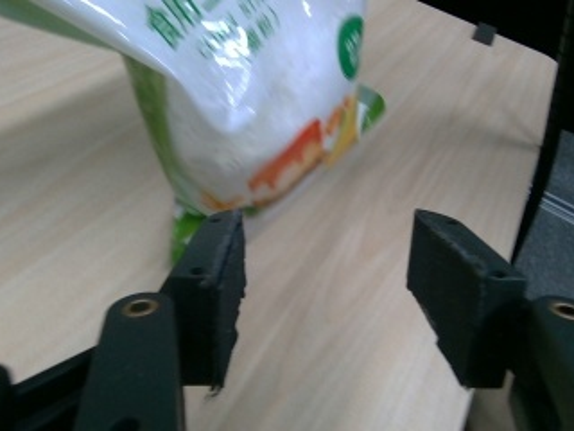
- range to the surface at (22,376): 5.7 inches.
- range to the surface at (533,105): 12.8 inches.
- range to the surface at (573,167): 51.9 inches.
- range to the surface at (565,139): 55.9 inches.
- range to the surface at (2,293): 6.4 inches.
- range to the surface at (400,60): 13.4 inches.
